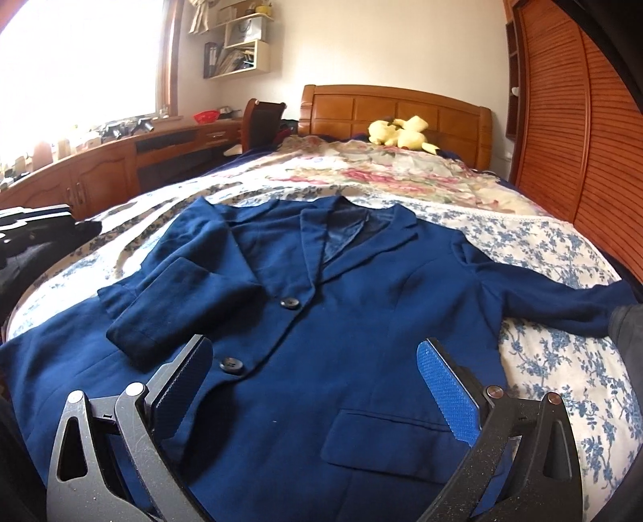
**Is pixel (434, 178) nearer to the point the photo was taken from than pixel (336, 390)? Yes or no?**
No

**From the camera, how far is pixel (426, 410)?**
Roughly 14.4 cm

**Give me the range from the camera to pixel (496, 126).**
Roughly 126.0 cm

